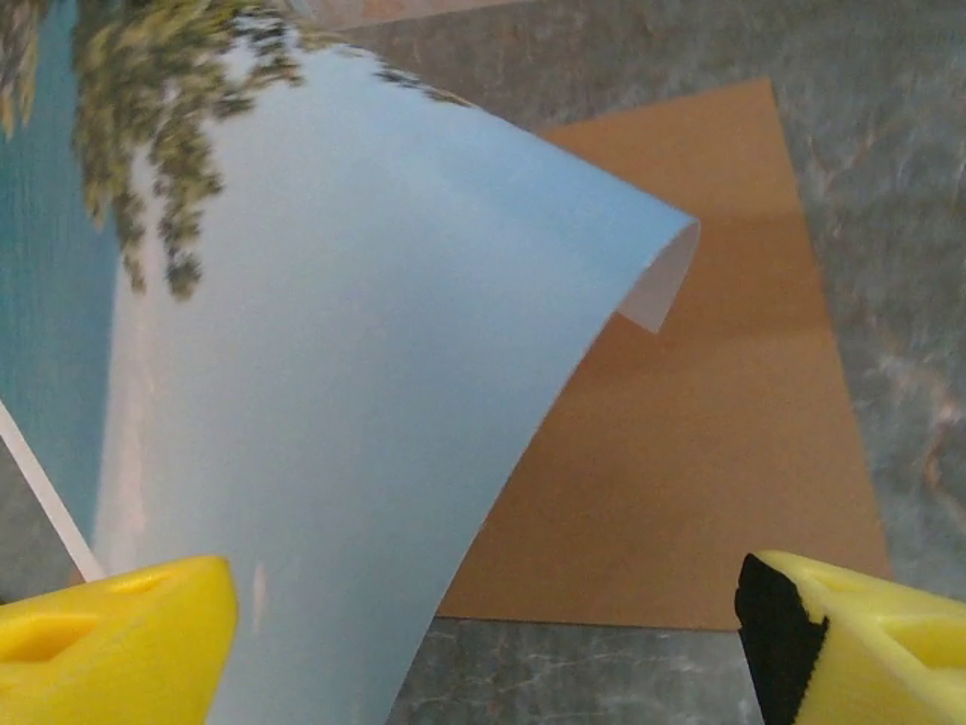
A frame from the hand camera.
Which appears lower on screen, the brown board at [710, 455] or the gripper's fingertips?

the gripper's fingertips

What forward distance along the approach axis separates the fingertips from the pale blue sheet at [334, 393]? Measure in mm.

47 millimeters

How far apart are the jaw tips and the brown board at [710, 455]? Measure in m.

0.181 meters

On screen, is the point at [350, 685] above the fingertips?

no

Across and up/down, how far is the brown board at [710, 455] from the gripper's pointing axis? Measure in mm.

right 95 millimeters and down 70 millimeters

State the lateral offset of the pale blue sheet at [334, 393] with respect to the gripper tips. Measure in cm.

left 3.4 centimeters

